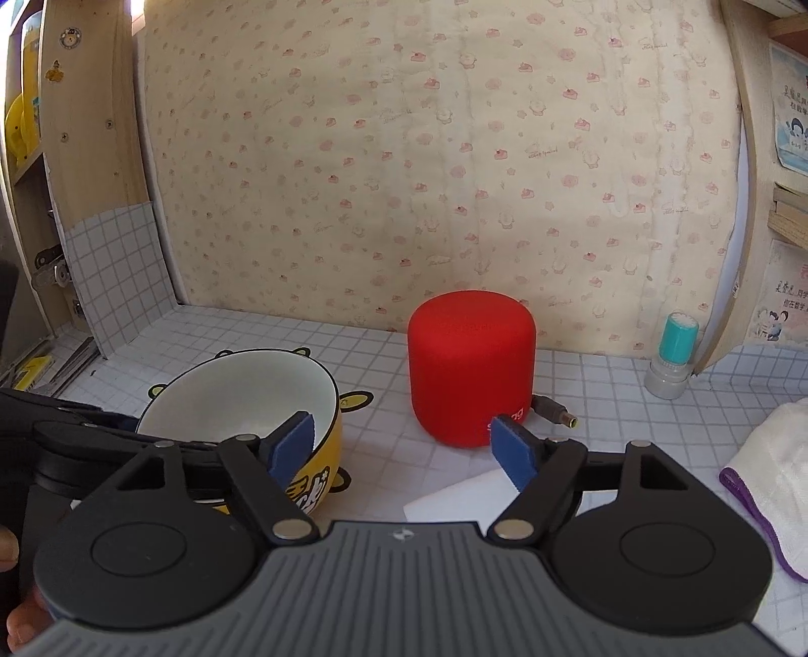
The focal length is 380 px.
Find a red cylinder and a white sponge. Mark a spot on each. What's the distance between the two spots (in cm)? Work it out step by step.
Red cylinder: pixel (472, 364), depth: about 19.3 cm
White sponge: pixel (455, 498), depth: about 18.4 cm
Difference across the image: about 7.1 cm
Depth difference = 19.3 - 18.4 = 0.9 cm
Straight-line distance = sqrt(difference across the image^2 + depth difference^2) = sqrt(7.1^2 + 0.9^2) = 7.2 cm
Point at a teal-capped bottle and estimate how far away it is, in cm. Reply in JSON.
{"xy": [674, 354], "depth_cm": 23.2}
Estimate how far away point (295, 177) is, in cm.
31.0
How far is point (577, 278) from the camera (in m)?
0.281
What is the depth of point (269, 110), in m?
0.276
